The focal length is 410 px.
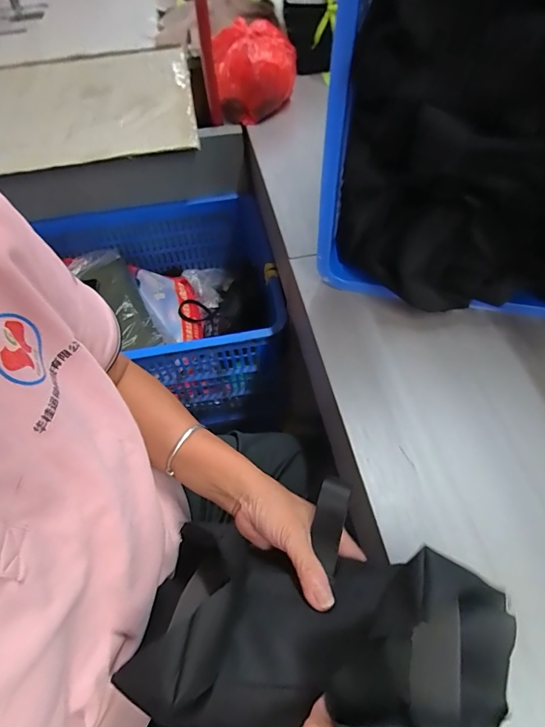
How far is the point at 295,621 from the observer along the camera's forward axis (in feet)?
1.036

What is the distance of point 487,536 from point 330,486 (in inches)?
6.59

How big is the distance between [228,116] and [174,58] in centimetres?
31.0

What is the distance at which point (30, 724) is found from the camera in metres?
0.238

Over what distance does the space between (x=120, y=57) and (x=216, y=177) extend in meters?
0.448

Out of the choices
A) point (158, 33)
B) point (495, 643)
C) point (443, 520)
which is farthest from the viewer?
point (158, 33)

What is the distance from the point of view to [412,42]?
1.123 feet

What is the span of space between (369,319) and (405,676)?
0.389m

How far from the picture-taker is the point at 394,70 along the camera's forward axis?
373 mm

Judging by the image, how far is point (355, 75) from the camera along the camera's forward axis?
38.8 cm

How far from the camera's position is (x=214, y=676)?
0.299m

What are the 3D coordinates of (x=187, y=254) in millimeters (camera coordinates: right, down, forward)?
(-213, -272, 1027)

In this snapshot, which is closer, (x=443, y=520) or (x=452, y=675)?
(x=452, y=675)

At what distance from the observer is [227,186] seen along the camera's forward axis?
0.908 metres

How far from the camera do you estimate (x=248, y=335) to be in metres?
0.712

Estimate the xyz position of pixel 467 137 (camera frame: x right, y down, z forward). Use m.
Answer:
(0.203, -0.235, 0.427)

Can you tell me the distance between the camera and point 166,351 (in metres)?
0.712

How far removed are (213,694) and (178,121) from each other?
35.34 inches

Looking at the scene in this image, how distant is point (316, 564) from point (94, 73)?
46.64 inches

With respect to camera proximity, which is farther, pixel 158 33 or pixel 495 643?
pixel 158 33

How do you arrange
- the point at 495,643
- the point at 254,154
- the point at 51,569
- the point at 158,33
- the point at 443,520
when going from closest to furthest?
the point at 51,569 < the point at 495,643 < the point at 443,520 < the point at 254,154 < the point at 158,33

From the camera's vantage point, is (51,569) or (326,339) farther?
(326,339)

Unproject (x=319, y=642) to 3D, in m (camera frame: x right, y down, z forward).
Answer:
(0.035, 0.206, 0.303)
